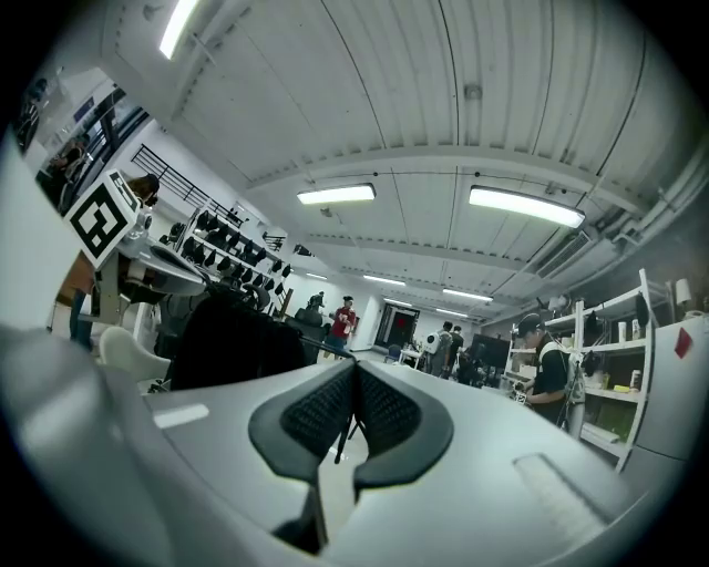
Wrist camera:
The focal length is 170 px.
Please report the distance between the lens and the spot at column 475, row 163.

Around 109.5cm.

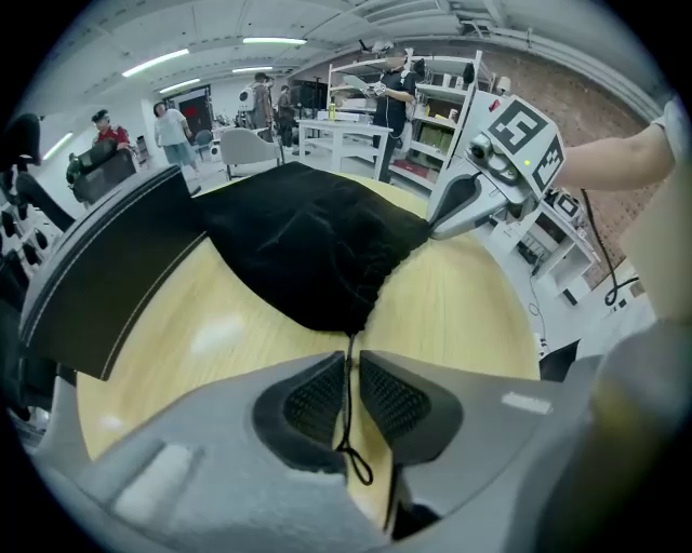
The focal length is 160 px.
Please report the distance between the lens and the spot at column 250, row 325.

Around 10.9cm.

